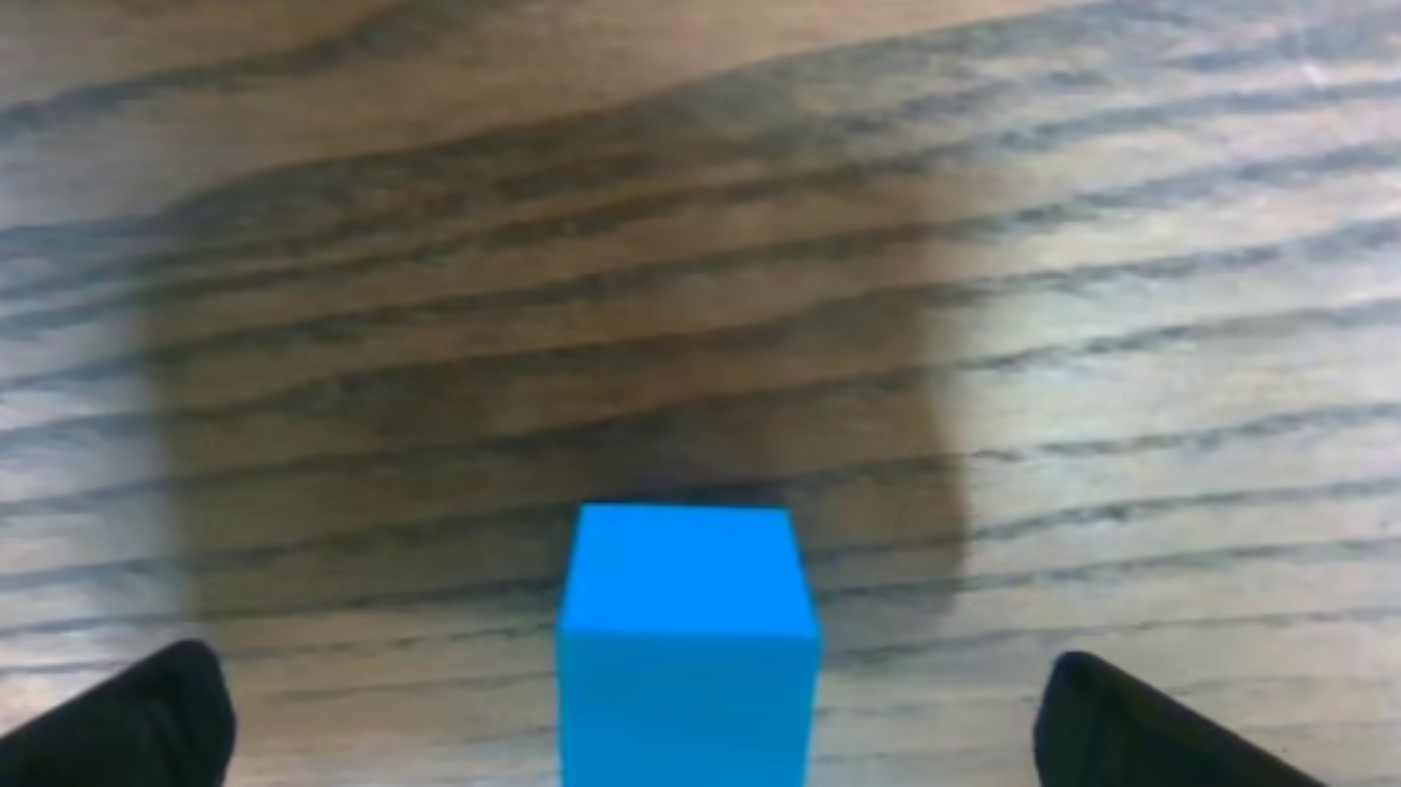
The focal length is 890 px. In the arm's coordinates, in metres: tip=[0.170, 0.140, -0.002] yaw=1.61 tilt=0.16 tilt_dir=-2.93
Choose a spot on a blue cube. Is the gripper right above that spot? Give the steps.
Blue cube: at (688, 661)
Where the gripper would land: (631, 697)
Gap right in the image ≈ 0.006 m
Gap up in the image ≈ 0.014 m
Image right, in the arm's axes = (cos(yaw), sin(yaw)) = (cos(1.61), sin(1.61)) = (-0.039, 0.999)
Image up, in the arm's axes = (-sin(yaw), cos(yaw)) = (-0.999, -0.039)
Move = gap right × image right + gap up × image up = 0.006 × (-0.039, 0.999) + 0.014 × (-0.999, -0.039) = (-0.014, 0.005) m
New position = tip + move = (0.170, 0.140) + (-0.014, 0.005) = (0.156, 0.145) m
Length of the move = √((-0.014)² + 0.005²) = 0.015 m
Lined up (within 0.02 m)? 0.015 < 0.02, so yes
